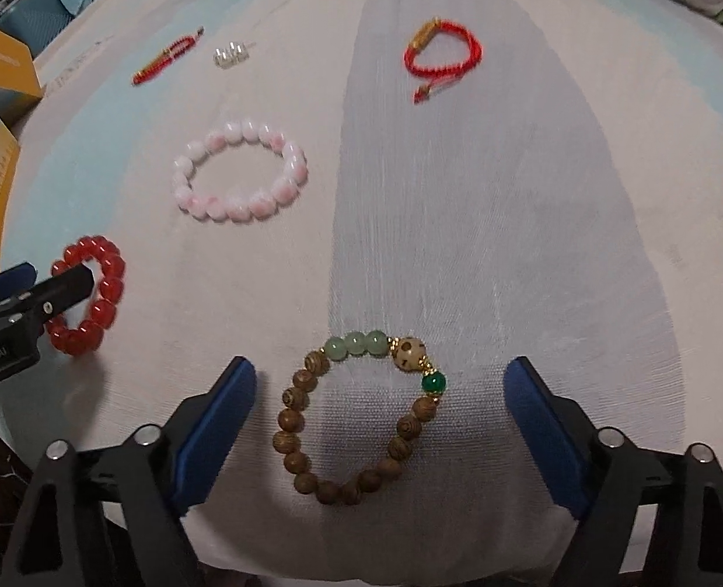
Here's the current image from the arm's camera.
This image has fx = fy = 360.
point (628, 216) observed depth:
13.3 cm
estimated depth of point (604, 273):
12.6 cm
point (647, 49) observed depth:
19.0 cm
camera-to-point (82, 175) distance:
20.2 cm
farthest of point (216, 409) and point (223, 26):
Point (223, 26)
Euclidean point (604, 273)–point (628, 216):
3.8 cm
point (258, 183) depth estimate:
16.6 cm
